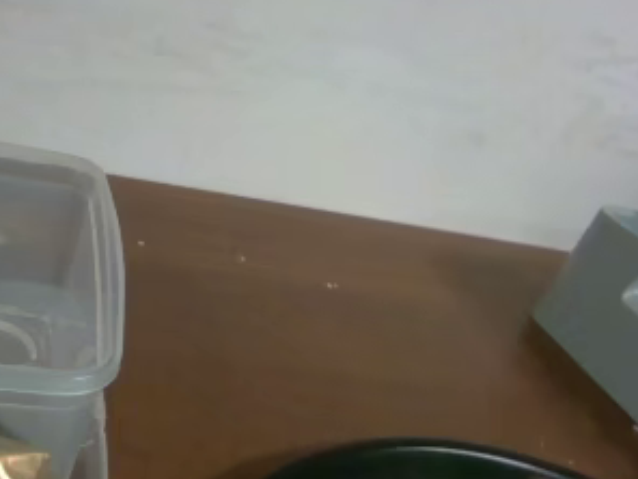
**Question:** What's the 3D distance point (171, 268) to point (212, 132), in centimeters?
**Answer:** 16.5 centimeters

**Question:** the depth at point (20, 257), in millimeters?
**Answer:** 364 millimeters

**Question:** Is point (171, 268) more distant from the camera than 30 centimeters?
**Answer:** yes

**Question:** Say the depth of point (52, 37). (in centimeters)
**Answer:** 53.2 centimeters

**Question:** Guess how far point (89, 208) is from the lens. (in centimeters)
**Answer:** 32.5 centimeters

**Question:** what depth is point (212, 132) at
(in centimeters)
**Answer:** 61.4 centimeters

